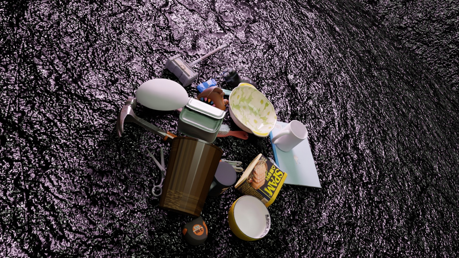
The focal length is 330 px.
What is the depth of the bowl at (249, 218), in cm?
88.0
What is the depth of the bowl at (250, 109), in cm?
112.0
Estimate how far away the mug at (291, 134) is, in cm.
111.4
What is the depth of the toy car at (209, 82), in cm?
110.4
